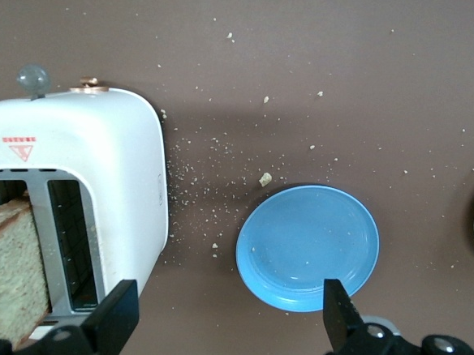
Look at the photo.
Q1. Is the tool tip left of the toaster @ (82, 147)?
A1. nope

Q2. With 0.03 meters more along my pointing direction, would I still be short of the toaster @ (82, 147)?
A2. yep

Q3. wrist view, how much up or down to line the jaws with the toaster @ (82, 147)? A rough figure will do.
A3. Target offset 0.07 meters up.

Q4. Is the gripper going to be short of the blue plate @ (311, 234) even after moving 0.2 meters in the direction it points?
A4. yep

Q5. You're trying to reach the blue plate @ (311, 234). Move left or right?
A5. Easy: right.

